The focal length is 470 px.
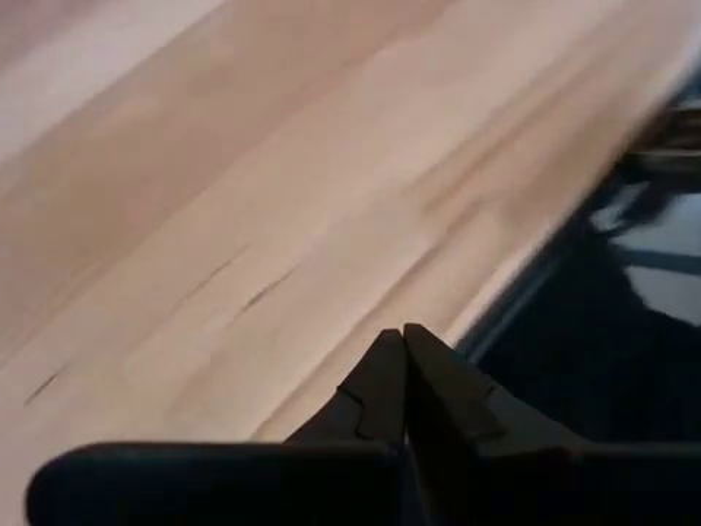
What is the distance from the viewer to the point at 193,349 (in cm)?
17.7

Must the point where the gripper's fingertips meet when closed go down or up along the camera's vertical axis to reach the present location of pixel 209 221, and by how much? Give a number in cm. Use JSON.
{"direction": "up", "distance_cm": 3.5}

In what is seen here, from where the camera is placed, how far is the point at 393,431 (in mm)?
62

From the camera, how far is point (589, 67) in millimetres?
259

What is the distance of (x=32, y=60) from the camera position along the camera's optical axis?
13.8 cm

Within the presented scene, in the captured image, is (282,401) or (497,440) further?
(282,401)

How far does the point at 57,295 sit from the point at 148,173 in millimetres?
49

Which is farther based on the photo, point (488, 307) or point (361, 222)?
point (488, 307)

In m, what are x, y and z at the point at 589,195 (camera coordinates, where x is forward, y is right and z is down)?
(0.279, 0.142, -0.040)

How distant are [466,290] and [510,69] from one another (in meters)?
0.111

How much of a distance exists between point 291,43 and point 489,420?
0.514 ft

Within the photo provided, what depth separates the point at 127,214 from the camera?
6.22 inches

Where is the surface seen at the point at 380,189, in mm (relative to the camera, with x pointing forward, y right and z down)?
(206, 13, -32)

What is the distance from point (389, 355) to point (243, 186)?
0.110 metres

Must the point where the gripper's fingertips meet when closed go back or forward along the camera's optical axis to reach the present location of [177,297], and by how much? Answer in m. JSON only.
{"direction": "forward", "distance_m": 0.062}

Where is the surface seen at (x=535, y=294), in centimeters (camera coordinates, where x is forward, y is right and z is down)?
(27.0, 10.6, 1.8)

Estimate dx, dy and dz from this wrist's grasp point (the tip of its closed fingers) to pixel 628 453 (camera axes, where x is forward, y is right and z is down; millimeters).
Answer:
(-75, 10, -6)

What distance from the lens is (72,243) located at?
15.1 cm

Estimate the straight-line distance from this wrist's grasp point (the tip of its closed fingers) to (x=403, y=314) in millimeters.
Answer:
117

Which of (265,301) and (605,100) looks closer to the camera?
(265,301)

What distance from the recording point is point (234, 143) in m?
0.171

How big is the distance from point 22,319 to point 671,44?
0.370m

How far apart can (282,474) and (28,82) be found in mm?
153

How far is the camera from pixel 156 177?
0.160 m

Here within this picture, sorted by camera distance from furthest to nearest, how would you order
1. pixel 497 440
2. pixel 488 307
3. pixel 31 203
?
pixel 488 307, pixel 31 203, pixel 497 440

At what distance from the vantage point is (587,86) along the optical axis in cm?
26.1

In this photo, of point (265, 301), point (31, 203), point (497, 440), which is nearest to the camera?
point (497, 440)
